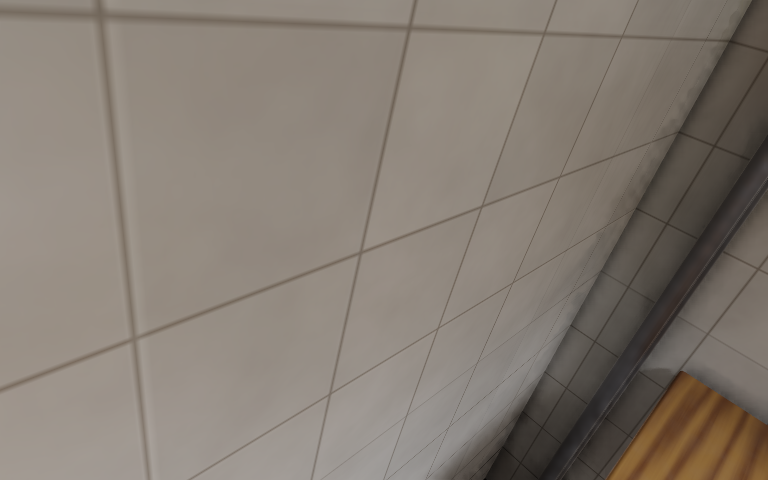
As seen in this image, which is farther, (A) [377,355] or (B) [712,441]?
(B) [712,441]

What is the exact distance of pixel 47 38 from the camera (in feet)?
0.665

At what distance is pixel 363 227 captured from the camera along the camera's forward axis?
43.3cm

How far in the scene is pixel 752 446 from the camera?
1034 millimetres

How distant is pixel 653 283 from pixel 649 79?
0.638 meters

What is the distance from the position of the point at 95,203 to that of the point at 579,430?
1.371m

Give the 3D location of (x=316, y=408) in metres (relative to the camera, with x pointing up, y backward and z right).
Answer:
(-0.192, -0.554, -0.077)

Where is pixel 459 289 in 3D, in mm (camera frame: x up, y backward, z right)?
(-68, -669, 104)

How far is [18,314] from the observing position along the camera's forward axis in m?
0.255

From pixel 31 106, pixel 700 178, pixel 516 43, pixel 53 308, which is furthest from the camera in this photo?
pixel 700 178

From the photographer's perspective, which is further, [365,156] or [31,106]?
[365,156]

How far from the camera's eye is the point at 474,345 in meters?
0.856

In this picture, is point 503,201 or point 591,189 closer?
point 503,201

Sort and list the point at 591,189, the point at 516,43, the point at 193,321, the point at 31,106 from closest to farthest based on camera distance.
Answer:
the point at 31,106, the point at 193,321, the point at 516,43, the point at 591,189

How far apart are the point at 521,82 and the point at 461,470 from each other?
1.242 m

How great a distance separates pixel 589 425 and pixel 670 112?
2.684 ft

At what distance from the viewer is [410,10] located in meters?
0.337

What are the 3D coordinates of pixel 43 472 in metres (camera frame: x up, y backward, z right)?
(-0.154, -0.322, -0.226)

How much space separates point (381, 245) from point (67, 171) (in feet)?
0.922

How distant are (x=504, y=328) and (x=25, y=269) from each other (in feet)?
2.689

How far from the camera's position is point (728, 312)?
44.25 inches

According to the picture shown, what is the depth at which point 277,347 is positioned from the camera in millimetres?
436

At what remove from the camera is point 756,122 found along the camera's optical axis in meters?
0.997
